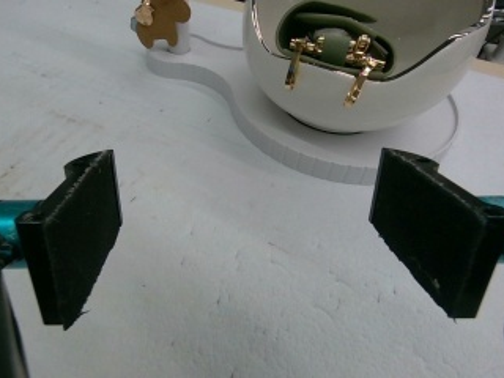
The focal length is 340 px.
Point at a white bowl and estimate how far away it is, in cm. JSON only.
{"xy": [430, 30], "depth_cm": 22.6}
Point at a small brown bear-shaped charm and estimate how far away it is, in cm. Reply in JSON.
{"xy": [166, 18], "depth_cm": 27.0}
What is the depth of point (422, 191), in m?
0.09
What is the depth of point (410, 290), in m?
0.17
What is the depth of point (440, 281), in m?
0.08
